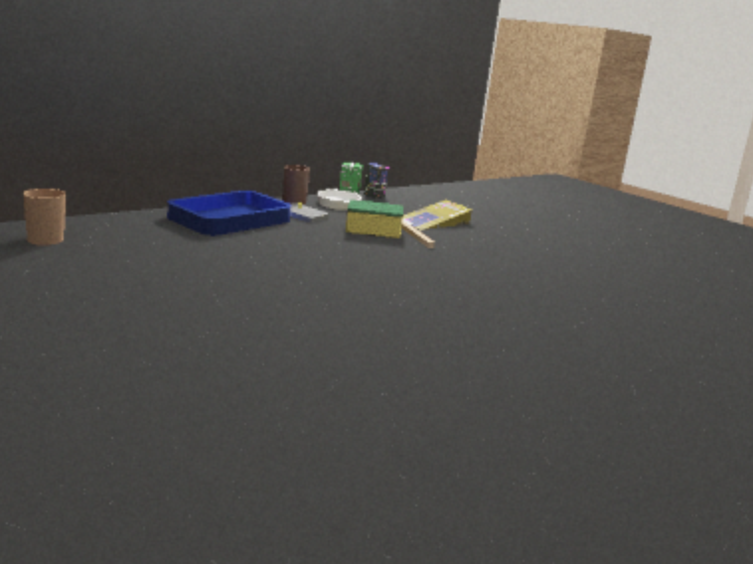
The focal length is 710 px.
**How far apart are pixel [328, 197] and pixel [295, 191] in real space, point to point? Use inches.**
3.6 in.

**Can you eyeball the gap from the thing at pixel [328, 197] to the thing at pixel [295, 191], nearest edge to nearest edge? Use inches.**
0.8 in.

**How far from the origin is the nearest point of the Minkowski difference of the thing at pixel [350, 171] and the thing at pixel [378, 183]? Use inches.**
0.8 in.

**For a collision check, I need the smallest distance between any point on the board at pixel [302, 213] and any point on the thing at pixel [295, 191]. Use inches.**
0.7 in.

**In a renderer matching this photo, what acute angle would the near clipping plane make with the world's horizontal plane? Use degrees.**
70 deg.

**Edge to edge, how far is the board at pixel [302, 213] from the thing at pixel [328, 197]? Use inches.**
2.1 in.

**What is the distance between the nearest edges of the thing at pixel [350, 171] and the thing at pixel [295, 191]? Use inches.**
3.6 in.

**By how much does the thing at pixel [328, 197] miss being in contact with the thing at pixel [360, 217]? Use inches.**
3.1 in.

